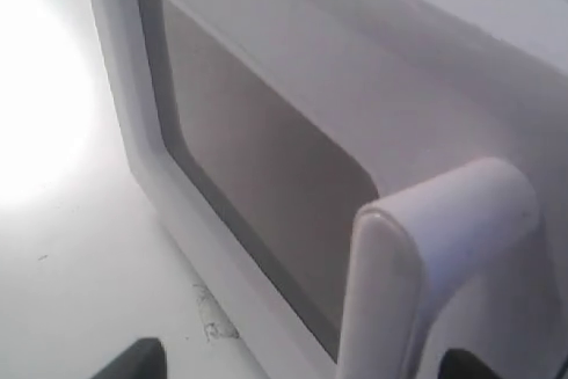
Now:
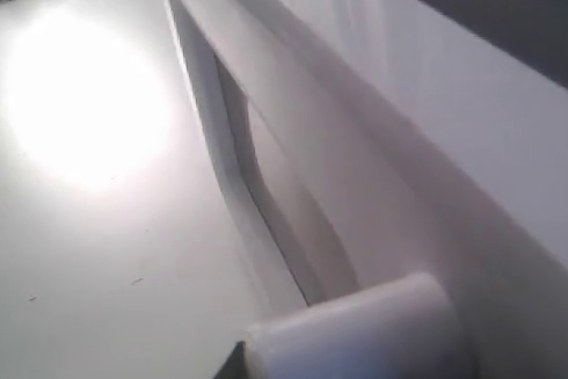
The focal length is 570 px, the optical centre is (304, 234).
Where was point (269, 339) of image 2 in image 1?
moved
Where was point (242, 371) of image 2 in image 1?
on the gripper
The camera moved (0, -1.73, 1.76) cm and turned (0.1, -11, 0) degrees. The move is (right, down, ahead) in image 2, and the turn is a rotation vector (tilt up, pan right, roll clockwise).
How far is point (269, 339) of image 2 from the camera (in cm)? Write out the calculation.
Match in image 1: it moved, so can't triangulate
Depth ≈ 8.3 cm
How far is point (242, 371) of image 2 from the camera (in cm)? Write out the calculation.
Match in image 1: it moves with the camera, so can't triangulate
Depth ≈ 9.8 cm
